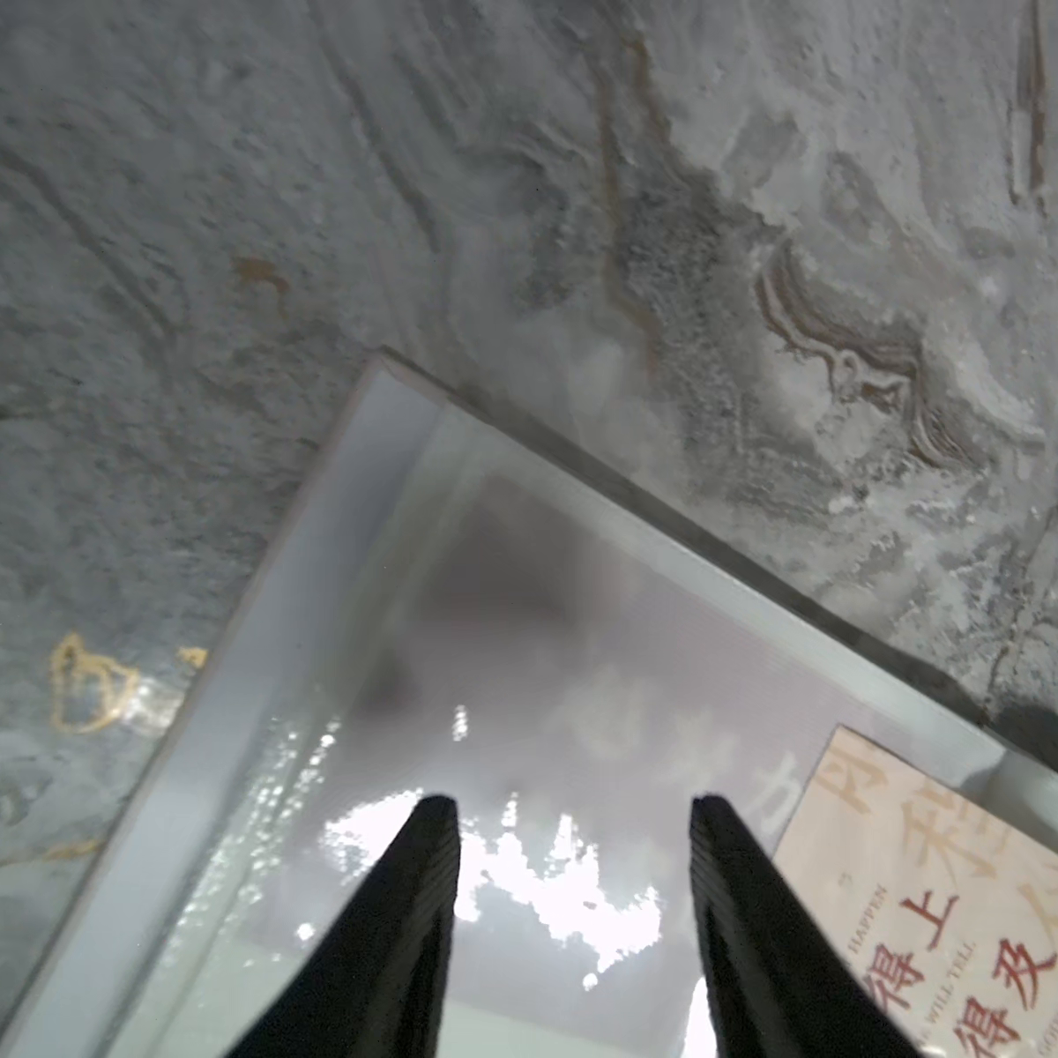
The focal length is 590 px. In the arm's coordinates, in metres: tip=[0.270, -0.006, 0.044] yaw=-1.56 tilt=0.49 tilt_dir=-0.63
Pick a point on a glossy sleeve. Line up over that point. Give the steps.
Glossy sleeve: at (524, 640)
Spot straight below the gripper: (538, 750)
Error right in the image ~ -0.003 m
Error up in the image ~ 0.022 m
Image right, in the arm's axes = (cos(yaw), sin(yaw)) = (cos(-1.56), sin(-1.56)) = (0.011, -1.000)
Image up, in the arm's axes = (-sin(yaw), cos(yaw)) = (1.000, 0.011)
Move = error right * image right + error up * image up = -0.003 * (0.011, -1.000) + 0.022 * (1.000, 0.011) = (0.022, 0.003) m
New position = tip + move = (0.270, -0.006) + (0.022, 0.003) = (0.292, -0.003) m
Length of the move = sqrt(0.022**2 + 0.003**2) = 0.022 m
Already lined up (within 0.02 m)? 0.022 >= 0.02, so no
